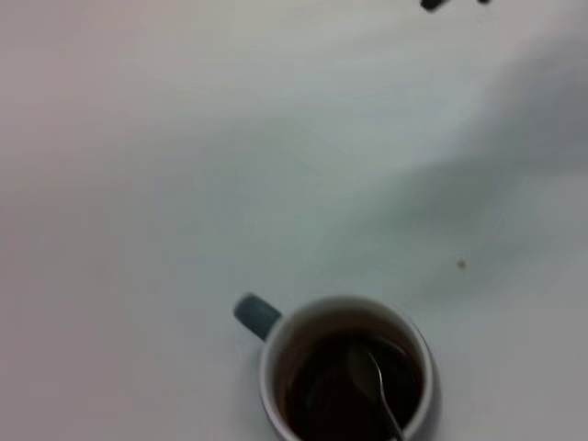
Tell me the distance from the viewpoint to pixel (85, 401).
367 mm.

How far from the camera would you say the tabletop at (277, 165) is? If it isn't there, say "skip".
417 mm.

